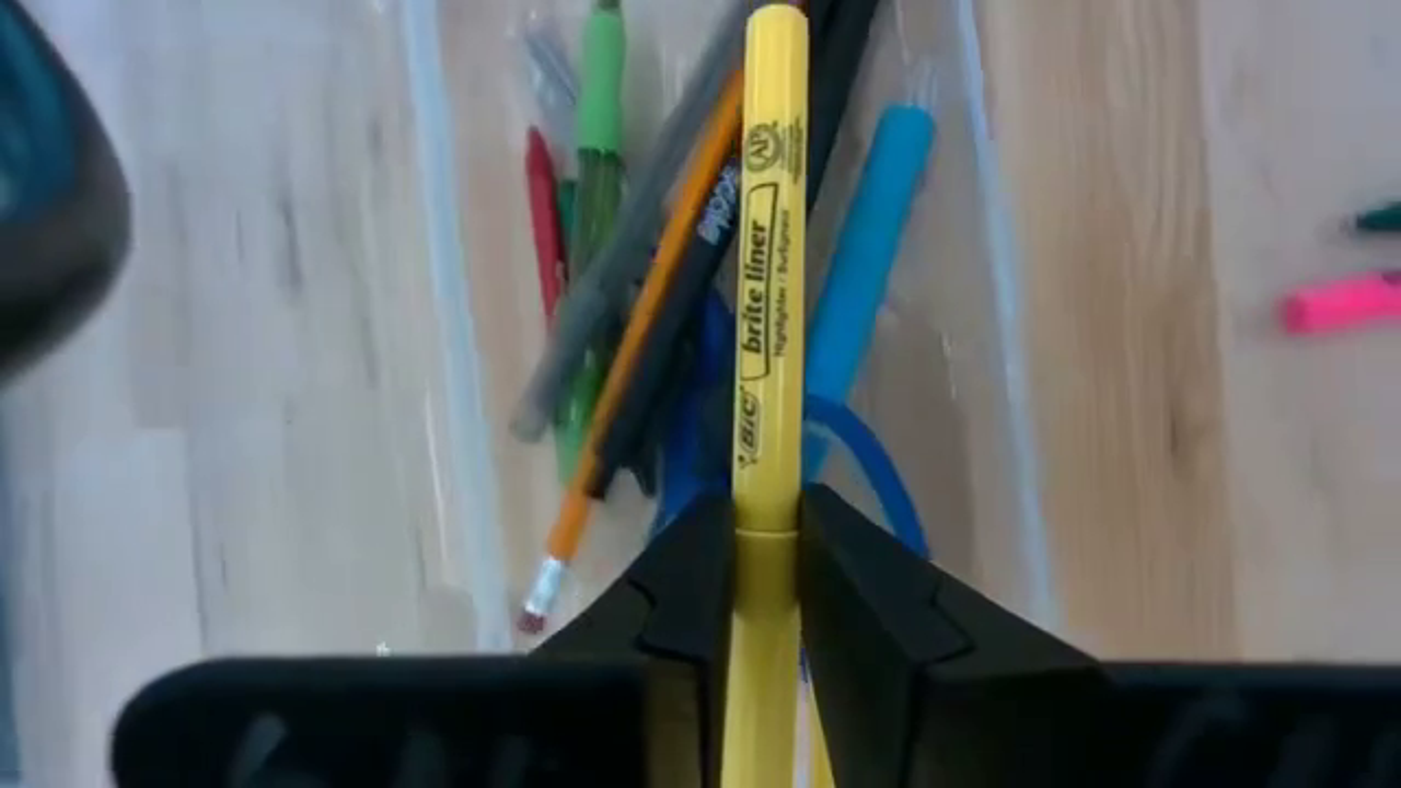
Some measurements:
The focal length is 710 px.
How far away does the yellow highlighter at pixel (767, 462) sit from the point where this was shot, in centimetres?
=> approx. 9.7 cm
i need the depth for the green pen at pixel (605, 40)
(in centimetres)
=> approx. 17.6 cm
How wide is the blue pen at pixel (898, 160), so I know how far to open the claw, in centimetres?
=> approx. 1.3 cm
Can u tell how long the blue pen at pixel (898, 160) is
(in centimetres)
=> approx. 7.1 cm
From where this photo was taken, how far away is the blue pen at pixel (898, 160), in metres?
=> approx. 0.163 m
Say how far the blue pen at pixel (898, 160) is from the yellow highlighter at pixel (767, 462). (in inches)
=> approx. 3.9 in
